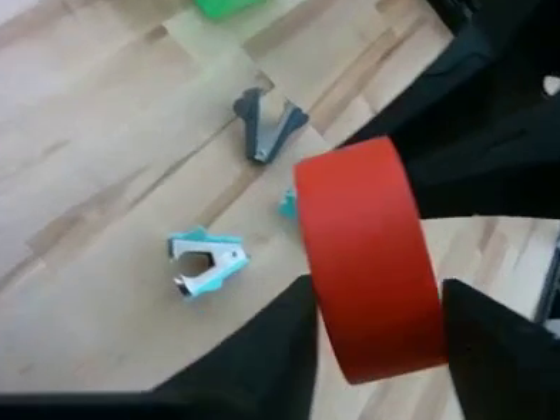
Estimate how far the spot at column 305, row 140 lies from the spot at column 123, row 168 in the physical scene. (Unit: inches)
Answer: It's about 6.0 in.
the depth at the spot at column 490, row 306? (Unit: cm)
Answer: It's 8.4 cm away.
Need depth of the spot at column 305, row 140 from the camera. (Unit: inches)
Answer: Maybe 15.9 in.
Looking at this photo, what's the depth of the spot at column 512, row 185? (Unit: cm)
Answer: Depth: 11.7 cm.
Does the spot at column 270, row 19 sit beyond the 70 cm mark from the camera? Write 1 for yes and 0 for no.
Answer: 0
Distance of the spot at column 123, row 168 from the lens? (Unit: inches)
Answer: 12.7 in, roughly.
